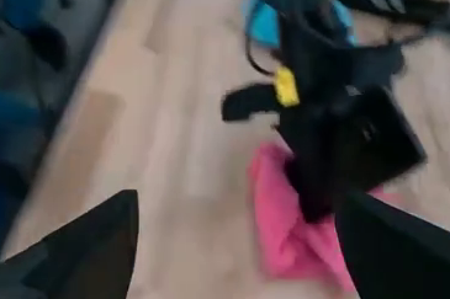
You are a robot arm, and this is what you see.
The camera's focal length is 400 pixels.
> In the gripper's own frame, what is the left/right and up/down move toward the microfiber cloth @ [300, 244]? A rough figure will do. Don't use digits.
Three inches right, seven inches down
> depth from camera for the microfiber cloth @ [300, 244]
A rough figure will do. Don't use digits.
Fifteen inches
